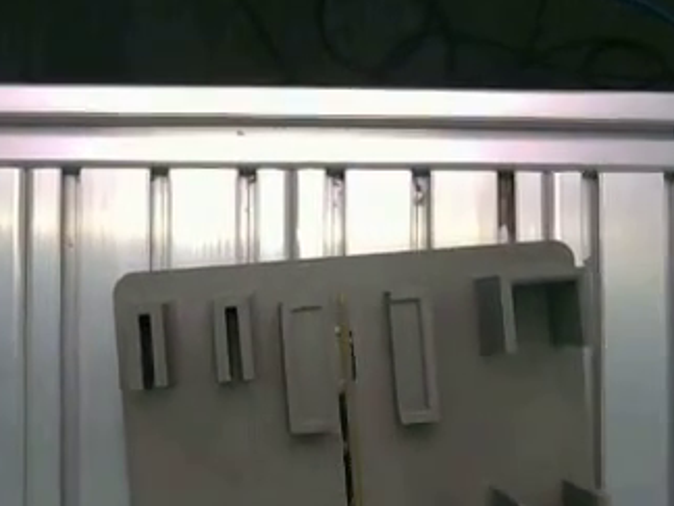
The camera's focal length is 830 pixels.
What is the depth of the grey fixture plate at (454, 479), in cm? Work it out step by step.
Actual size ≈ 20.6 cm
Edge pixels: (132, 484), (591, 449)
Size in pixels = √((591 − 132)² + (484 − 449)²) = 460 px
Depth = focal length × actual size ÷ size in pixels = 830 × 20.6 ÷ 460 = 37.2 cm
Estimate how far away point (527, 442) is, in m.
0.37
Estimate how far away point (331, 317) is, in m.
0.36
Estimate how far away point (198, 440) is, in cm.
36.2
